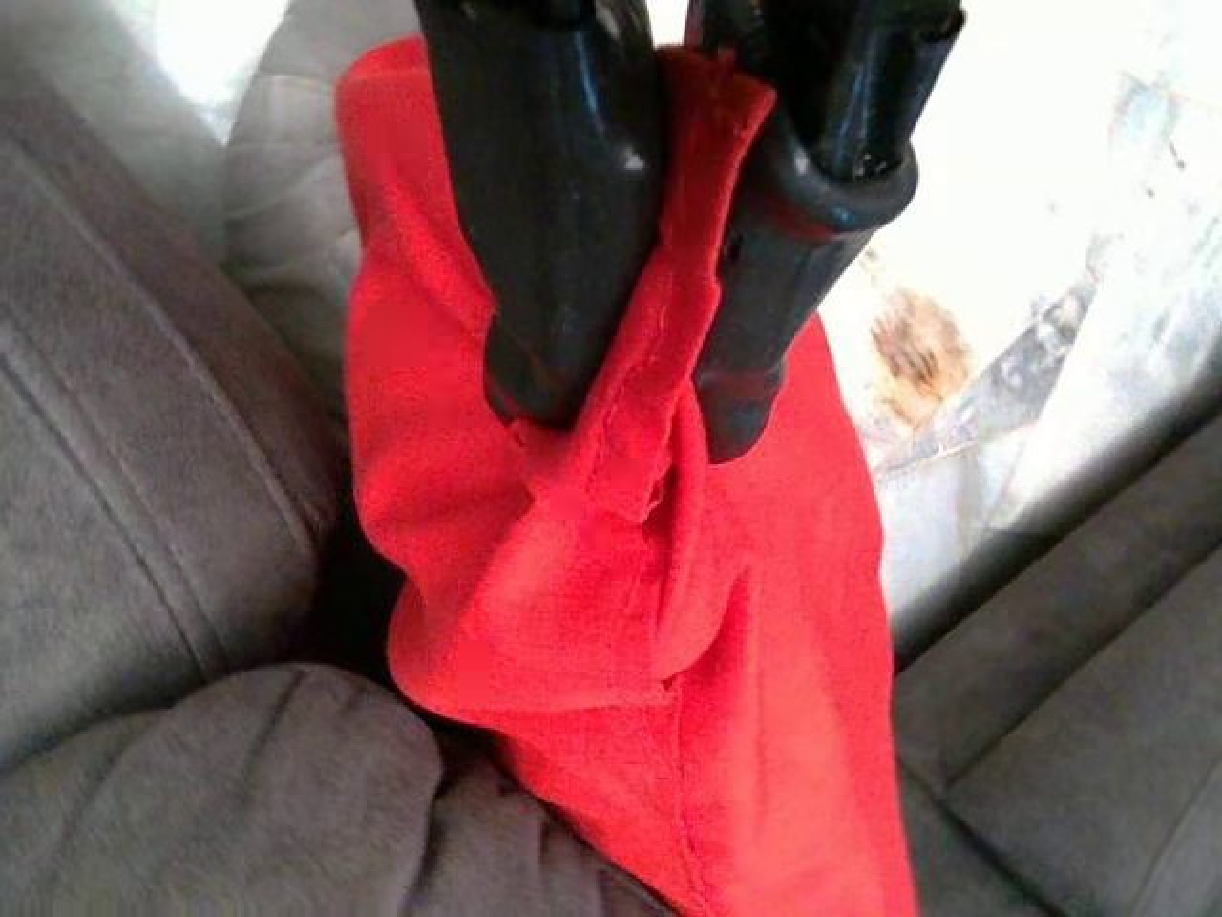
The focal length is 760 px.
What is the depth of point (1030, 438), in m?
0.952
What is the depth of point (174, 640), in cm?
17.6
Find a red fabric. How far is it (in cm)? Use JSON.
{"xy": [659, 621], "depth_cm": 8.2}
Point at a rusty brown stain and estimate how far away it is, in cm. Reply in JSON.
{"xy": [923, 352], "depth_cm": 81.7}
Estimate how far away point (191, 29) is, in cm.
46.0
